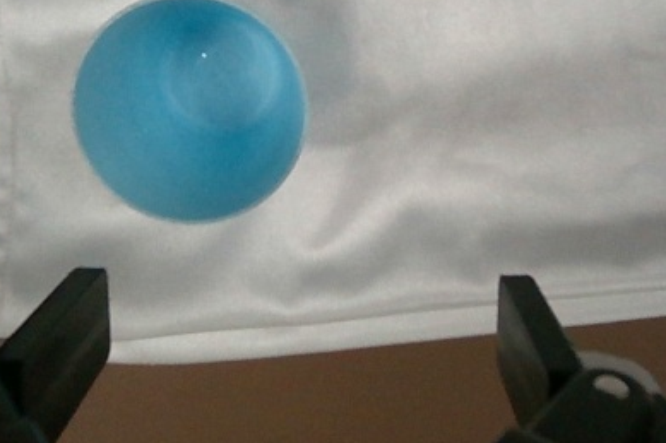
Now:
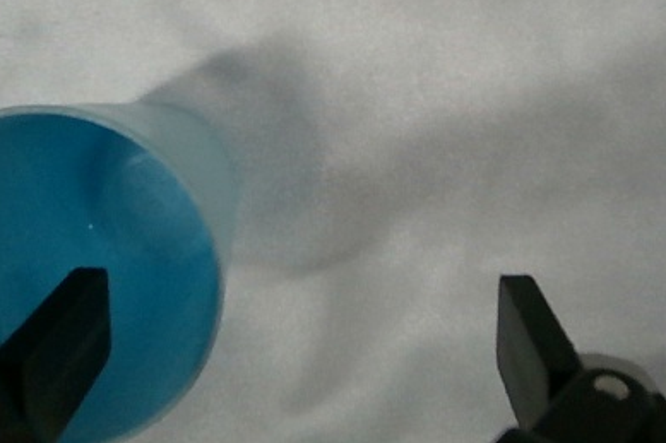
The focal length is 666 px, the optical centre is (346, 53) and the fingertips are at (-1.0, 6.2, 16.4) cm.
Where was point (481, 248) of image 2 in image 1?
[459, 141]
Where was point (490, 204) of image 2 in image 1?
[468, 110]
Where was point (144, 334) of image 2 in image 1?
[209, 180]
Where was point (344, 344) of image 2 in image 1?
[354, 201]
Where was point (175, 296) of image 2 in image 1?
[233, 154]
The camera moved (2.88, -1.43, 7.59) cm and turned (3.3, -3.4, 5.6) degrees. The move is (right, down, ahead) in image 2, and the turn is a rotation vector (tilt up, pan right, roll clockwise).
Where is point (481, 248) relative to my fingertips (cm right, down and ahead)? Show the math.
In image 1: (459, 141)
Lens distortion: small
Without the rotation = (459, 141) rotated by (-3.3, 3.4, -5.6) degrees = (511, 168)
Disparity in y = 168 - 248 = -80 px
Pixels from centre = 168 - 53 = 115 px
Depth = (focal length * move down - pixels from centre * move ahead) / disparity = (666 * (-1.43) - 115 * 7.59) / (-80) = (-952.38 - 872.85) / (-80) = -1825.23 / (-80) = 22.8 cm
Right of the camera = (x - centre x) * depth / focal length = (481 - 346) * 22.8 / 666 = 4.6 cm
Down from the camera = (y - centre y) * depth / focal length = (248 - 53) * 22.8 / 666 = 6.7 cm
From the fingertips = (right, down, depth) - fingertips = (4.6, 6.7, 22.8) - (-1.0, 6.2, 16.4) = (5.6, 0.5, 6.4) cm
Would the fingertips close on that exact spot? no
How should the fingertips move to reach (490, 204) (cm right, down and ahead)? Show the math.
In image 1: (468, 110)
Lens distortion: small
Without the rotation = (468, 110) rotated by (-3.3, 3.4, -5.6) degrees = (517, 135)
Disparity in y = 135 - 204 = -69 px
Pixels from centre = 135 - 53 = 82 px
Depth = (focal length * move down - pixels from centre * move ahead) / disparity = (666 * (-1.43) - 82 * 7.59) / (-69) = (-952.38 - 622.38) / (-69) = -1574.76 / (-69) = 22.8 cm
Right of the camera = (x - centre x) * depth / focal length = (490 - 346) * 22.8 / 666 = 4.9 cm
Down from the camera = (y - centre y) * depth / focal length = (204 - 53) * 22.8 / 666 = 5.2 cm
From the fingertips = (right, down, depth) - fingertips = (4.9, 5.2, 22.8) - (-1.0, 6.2, 16.4) = (5.9, -1.0, 6.4) cm
Would the fingertips close on that exact spot? no
